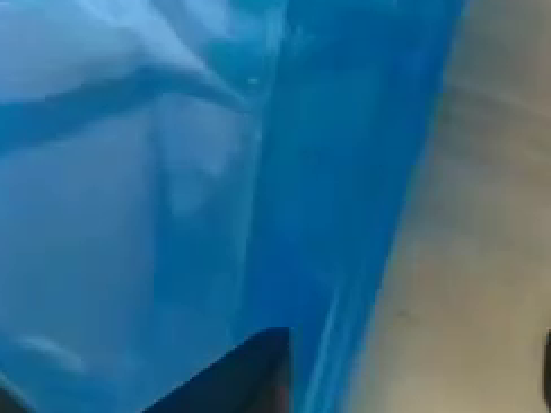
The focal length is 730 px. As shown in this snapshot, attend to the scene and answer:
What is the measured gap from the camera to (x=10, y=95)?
0.160 meters

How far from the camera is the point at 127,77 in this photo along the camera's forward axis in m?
0.136

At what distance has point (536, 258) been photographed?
0.098 meters

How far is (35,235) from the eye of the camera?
167mm

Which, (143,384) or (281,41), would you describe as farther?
(143,384)

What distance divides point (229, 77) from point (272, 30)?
1.2cm

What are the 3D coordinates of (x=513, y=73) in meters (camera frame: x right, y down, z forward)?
(0.031, -0.017, 0.093)

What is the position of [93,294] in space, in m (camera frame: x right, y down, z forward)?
(-0.037, 0.019, 0.158)

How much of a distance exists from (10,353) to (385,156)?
118 mm

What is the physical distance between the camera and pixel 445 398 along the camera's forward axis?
11.6 centimetres

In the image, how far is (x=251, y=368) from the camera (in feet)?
0.294

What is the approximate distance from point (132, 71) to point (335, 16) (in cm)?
4.5

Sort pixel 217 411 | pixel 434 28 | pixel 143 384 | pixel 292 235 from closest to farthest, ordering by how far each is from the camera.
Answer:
1. pixel 217 411
2. pixel 434 28
3. pixel 292 235
4. pixel 143 384

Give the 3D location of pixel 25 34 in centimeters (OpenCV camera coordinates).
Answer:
(-4.8, -3.3, 15.2)

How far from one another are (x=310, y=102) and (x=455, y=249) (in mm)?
31

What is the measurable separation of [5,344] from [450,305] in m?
0.119

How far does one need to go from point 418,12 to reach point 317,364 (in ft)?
0.198

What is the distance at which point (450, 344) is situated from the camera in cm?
11.2

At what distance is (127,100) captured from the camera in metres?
0.137

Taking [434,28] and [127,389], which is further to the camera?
[127,389]

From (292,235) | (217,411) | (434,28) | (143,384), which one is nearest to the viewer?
(217,411)

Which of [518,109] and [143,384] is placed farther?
[143,384]

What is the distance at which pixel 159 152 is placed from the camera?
0.135 meters
